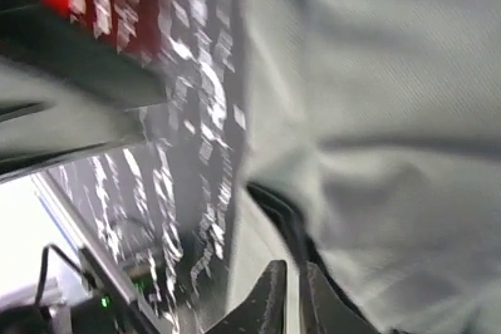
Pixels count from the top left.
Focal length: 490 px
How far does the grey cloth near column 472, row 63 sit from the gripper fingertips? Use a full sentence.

The straight-line distance between the gripper tips and the grey cloth near column 472, row 63 is 8.6 cm.

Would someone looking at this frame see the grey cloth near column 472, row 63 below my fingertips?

No.

